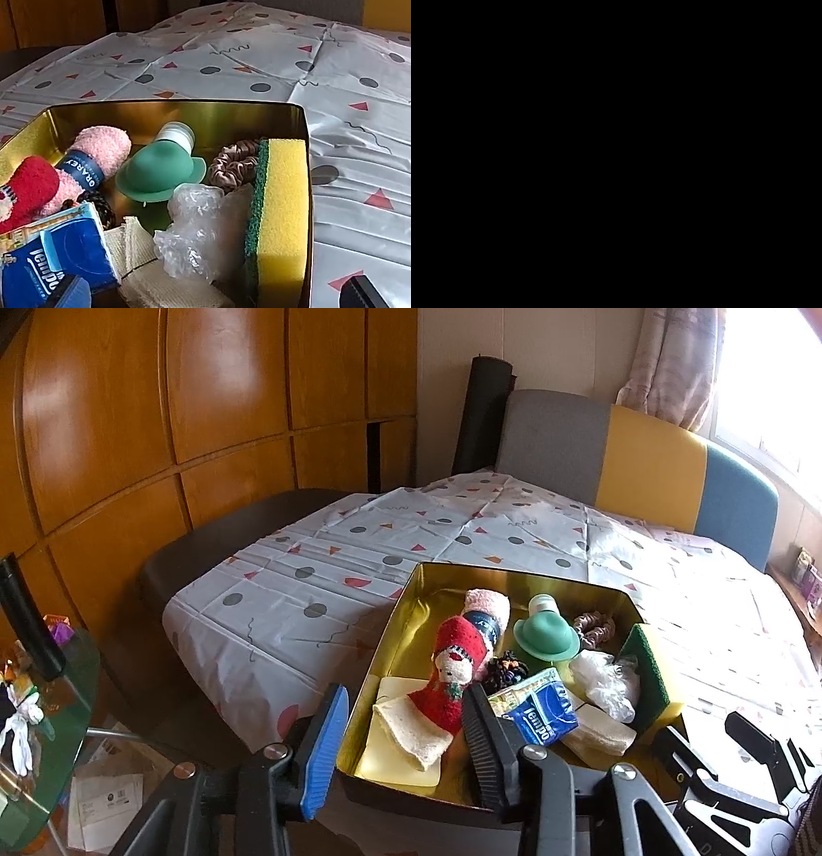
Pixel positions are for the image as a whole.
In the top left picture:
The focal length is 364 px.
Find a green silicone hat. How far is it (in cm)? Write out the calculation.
Location: (161, 171)
Opposite edges: (121, 191), (189, 154)
Size in the image = sqrt((189 - 121)^2 + (191 - 154)^2) = 77 px
Real size: about 6.3 cm
Depth = focal length * real size / size in the image = 364 * 6.3 / 77 = 29.8 cm
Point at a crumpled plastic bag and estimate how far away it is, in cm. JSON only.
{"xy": [196, 233], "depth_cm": 20.4}
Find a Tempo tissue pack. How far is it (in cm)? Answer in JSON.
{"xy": [55, 262], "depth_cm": 19.0}
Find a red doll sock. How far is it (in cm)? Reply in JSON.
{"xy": [28, 191], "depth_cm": 24.3}
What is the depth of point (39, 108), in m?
0.489
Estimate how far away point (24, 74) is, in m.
0.637
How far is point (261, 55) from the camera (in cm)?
56.8
